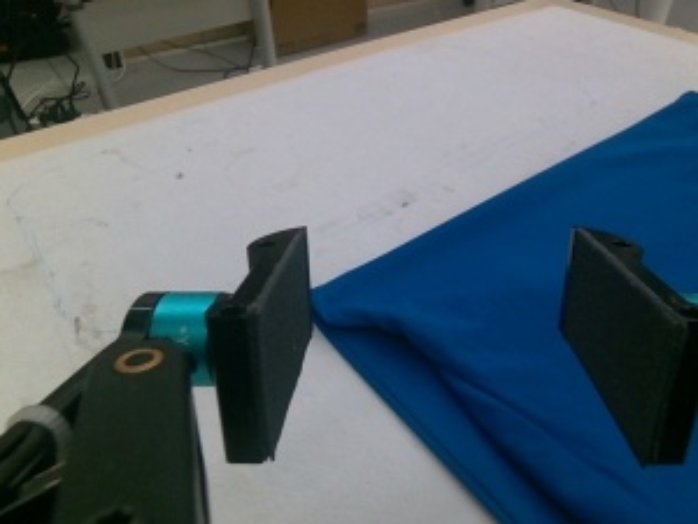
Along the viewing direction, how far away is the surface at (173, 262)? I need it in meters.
0.276 meters

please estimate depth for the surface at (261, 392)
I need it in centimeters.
8.0 centimeters

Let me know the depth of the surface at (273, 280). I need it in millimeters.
87 millimeters

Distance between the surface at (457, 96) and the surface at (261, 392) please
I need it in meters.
0.384 meters

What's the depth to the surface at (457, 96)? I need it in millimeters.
414 millimeters

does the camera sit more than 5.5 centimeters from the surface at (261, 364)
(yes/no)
yes

